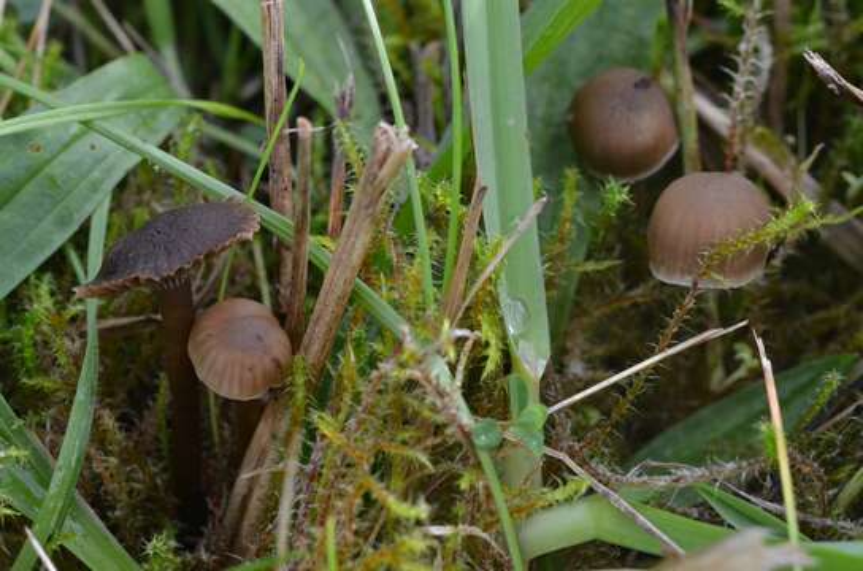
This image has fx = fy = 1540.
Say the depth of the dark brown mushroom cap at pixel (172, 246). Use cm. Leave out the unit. 16.3
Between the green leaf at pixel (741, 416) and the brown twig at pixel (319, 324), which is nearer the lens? brown twig
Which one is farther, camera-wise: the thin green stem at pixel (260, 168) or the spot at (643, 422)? spot at (643, 422)
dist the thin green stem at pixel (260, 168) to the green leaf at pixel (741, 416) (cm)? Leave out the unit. 6.9
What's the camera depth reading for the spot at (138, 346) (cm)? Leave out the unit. 19.8
